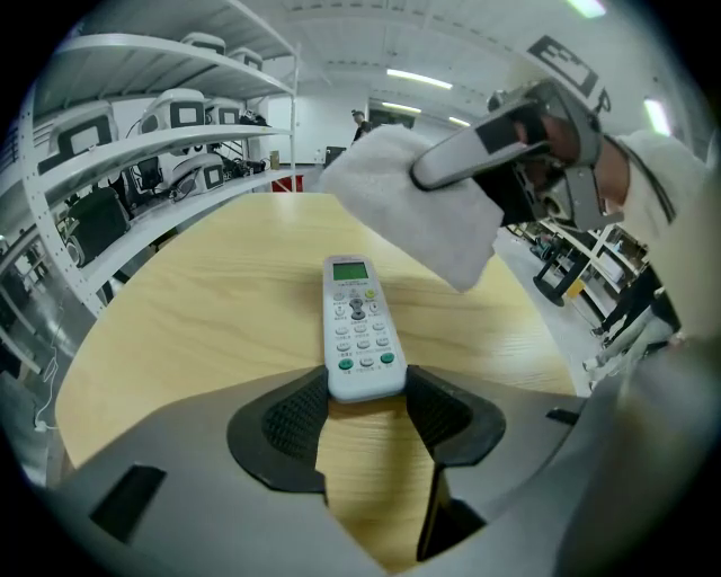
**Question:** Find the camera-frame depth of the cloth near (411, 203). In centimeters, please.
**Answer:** 11.0 cm

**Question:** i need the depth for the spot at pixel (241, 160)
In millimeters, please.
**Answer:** 1114 mm

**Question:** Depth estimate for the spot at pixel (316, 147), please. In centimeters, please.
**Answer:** 379.2 cm

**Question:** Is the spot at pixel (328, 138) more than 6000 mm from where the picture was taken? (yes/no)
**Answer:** No

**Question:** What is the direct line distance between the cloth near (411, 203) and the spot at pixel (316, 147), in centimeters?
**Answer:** 542.2 cm

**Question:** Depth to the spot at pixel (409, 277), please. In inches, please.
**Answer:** 7.1 in

